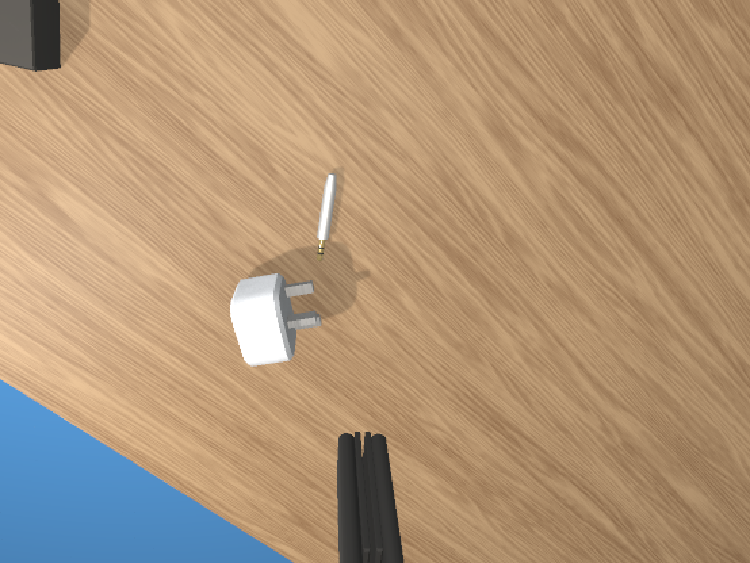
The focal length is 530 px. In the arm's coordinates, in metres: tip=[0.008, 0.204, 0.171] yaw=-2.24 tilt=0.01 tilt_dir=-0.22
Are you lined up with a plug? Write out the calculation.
Plug: at (326, 213)
Spot straight below the gripper: (341, 203)
Gap right in the image ≈ -0.008 m
Gap up in the image ≈ -0.004 m
Image right, in the arm's axes = (cos(yaw), sin(yaw)) = (cos(-2.24), sin(-2.24)) = (-0.620, -0.784)
Image up, in the arm's axes = (-sin(yaw), cos(yaw)) = (0.784, -0.620)
Move = gap right × image right + gap up × image up = -0.008 × (-0.620, -0.784) + (-0.004) × (0.784, -0.620) = (0.002, 0.009) m
Target = tip + move = (0.008, 0.204) + (0.002, 0.009) = (0.010, 0.213) m
Length of the move = √(0.002² + 0.009²) = 0.009 m
Lined up (within 0.02 m)? 0.009 < 0.02, so yes
